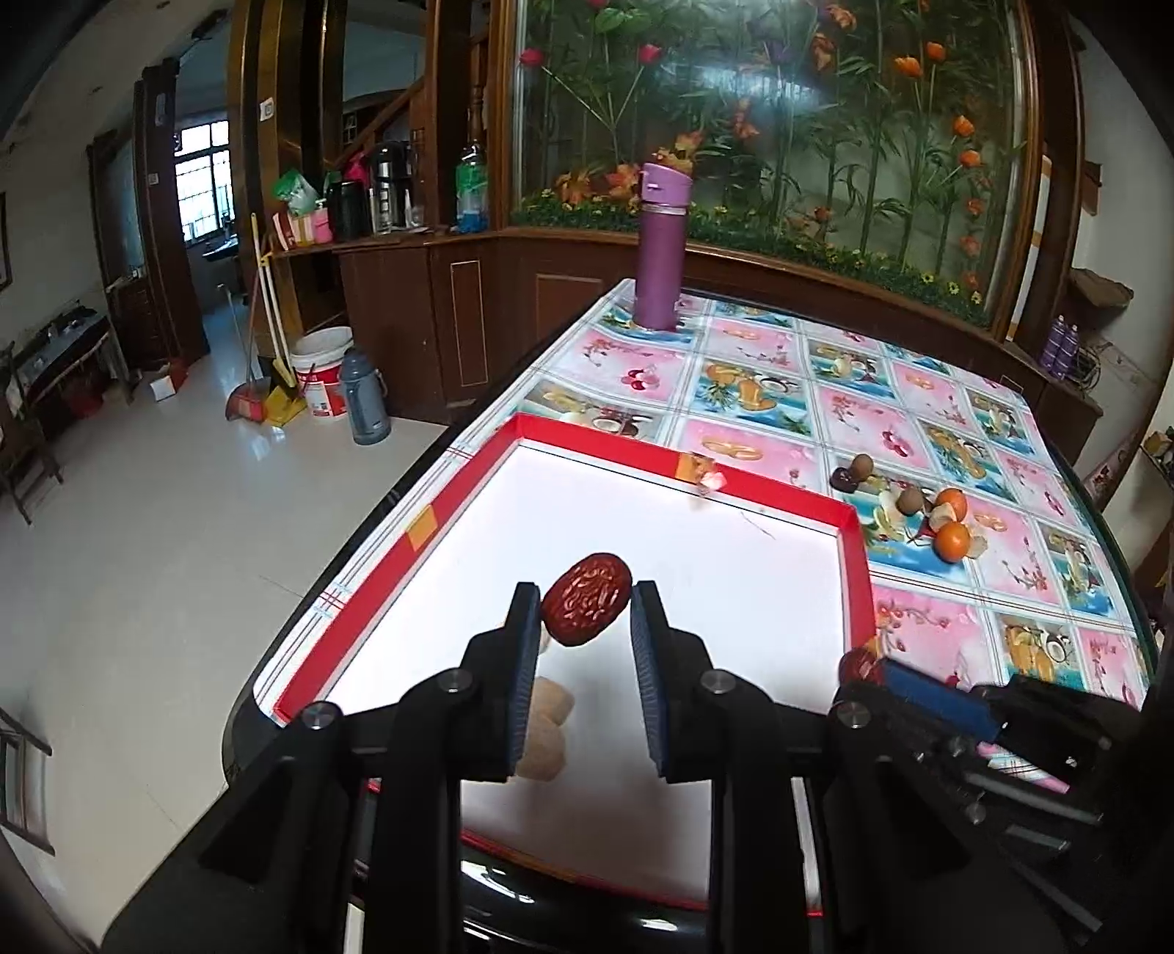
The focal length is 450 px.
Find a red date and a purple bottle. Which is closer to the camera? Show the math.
Red date: at (585, 601), depth: about 11.2 cm
Purple bottle: at (666, 187), depth: about 45.0 cm
Depths: 11.2 < 45.0
Closer to the camera: red date
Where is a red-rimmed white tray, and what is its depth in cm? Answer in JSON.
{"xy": [760, 568], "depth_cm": 26.6}
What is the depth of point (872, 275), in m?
1.103
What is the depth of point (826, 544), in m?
0.284
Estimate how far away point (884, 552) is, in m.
0.282
